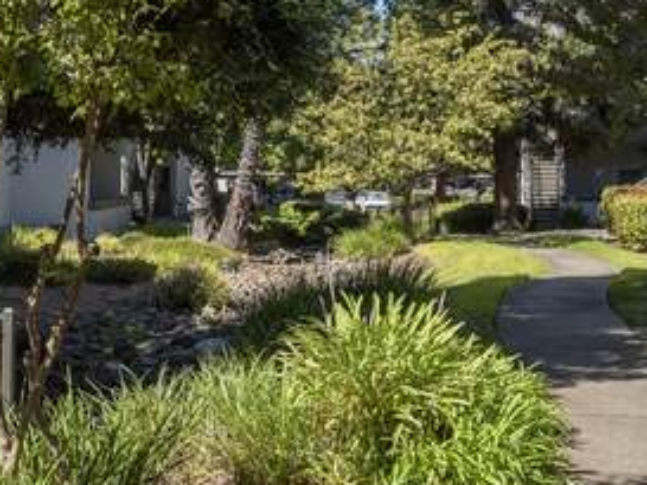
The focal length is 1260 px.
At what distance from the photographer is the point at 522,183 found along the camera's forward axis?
3971 cm

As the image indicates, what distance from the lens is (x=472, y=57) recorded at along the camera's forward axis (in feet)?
95.4

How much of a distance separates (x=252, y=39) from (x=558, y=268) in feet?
39.3

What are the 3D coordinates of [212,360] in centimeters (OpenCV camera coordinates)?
(-81, 86, 915)

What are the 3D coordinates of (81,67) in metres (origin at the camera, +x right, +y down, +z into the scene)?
(-0.88, -0.64, 4.49)

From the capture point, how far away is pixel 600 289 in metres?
16.9

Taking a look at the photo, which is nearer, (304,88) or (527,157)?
(304,88)

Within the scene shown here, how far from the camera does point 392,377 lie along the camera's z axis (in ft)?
22.0

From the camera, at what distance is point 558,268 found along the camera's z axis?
2057 centimetres

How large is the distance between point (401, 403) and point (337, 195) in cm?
4074

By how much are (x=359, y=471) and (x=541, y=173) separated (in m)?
35.4

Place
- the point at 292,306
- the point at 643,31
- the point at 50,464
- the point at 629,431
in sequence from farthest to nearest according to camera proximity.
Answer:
the point at 643,31 > the point at 292,306 > the point at 629,431 > the point at 50,464

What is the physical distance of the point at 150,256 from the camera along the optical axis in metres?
21.5

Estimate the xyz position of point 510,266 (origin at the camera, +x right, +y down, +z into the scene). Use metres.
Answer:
(2.98, 0.37, 20.38)

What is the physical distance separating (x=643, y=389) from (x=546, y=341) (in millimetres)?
2572

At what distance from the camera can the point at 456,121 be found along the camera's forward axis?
90.2 ft

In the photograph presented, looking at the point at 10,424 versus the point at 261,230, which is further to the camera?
the point at 261,230

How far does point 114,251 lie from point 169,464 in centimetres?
1521

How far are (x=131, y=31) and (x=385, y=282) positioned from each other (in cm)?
568

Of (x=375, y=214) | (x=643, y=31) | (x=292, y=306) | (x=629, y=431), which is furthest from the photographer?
(x=375, y=214)

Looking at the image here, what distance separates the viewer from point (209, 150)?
11808 mm

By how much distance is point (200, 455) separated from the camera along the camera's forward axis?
690cm

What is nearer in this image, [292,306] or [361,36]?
[292,306]
